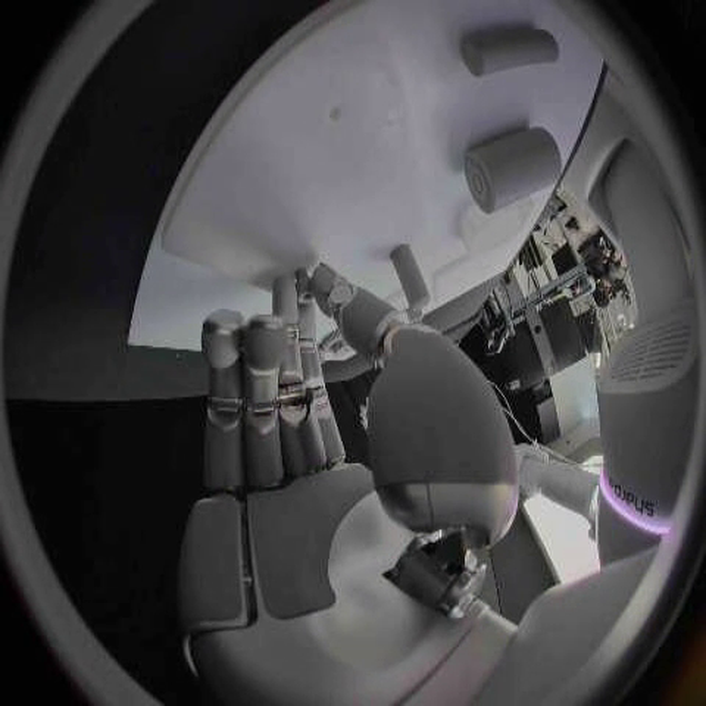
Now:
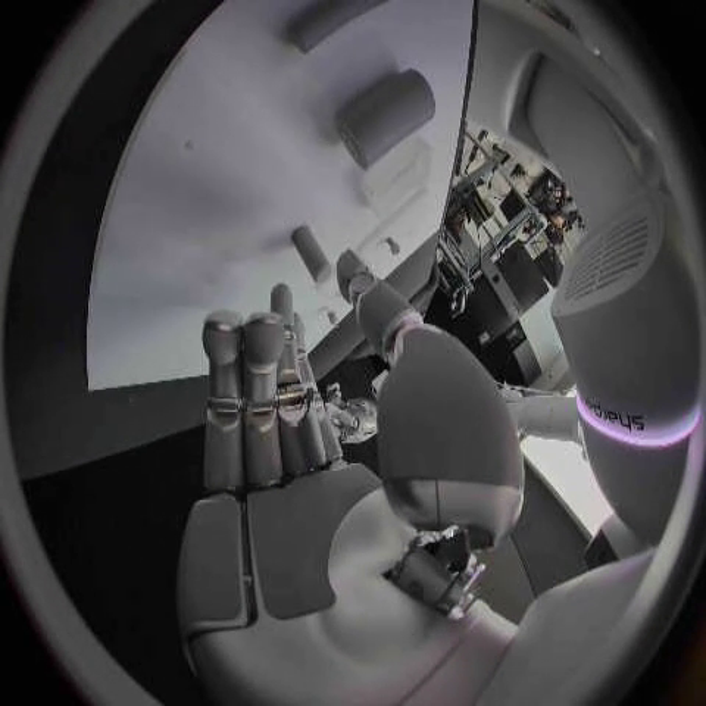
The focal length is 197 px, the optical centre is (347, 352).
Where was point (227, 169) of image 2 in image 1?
[362, 157]
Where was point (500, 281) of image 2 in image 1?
[541, 333]
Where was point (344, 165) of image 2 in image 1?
[458, 195]
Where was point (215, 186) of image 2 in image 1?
[344, 169]
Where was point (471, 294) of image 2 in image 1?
[511, 338]
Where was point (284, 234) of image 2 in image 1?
[389, 247]
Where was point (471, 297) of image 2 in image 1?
[510, 341]
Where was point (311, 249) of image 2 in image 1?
[410, 270]
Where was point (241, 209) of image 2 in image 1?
[359, 206]
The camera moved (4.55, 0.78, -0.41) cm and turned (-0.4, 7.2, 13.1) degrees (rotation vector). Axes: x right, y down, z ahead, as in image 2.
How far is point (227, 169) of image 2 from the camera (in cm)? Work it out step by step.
Same point in image 1: (362, 157)
Lens distortion: too large to triangulate
Depth by eye ~ 7.6 cm
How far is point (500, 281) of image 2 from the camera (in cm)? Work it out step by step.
Same point in image 1: (541, 333)
Lens distortion: too large to triangulate
Depth by eye ~ 94.1 cm
